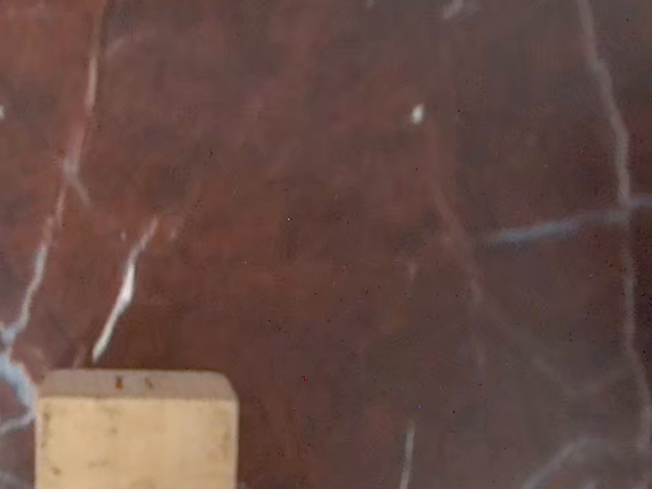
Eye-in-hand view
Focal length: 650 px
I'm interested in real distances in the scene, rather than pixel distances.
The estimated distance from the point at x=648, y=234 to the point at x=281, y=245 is 2.0 inches.
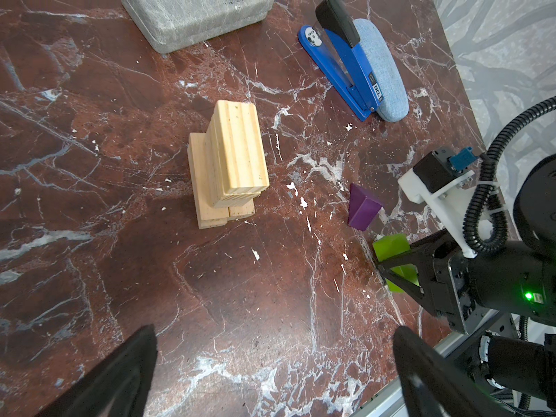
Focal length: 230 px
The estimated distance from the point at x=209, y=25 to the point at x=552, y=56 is 26.5 inches.
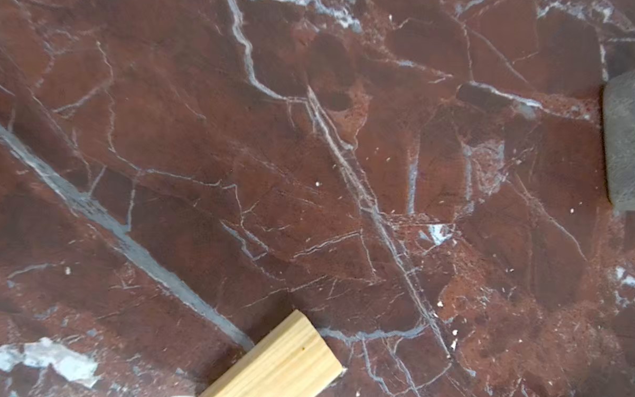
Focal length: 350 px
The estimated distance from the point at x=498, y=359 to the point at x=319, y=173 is 5.1 inches.
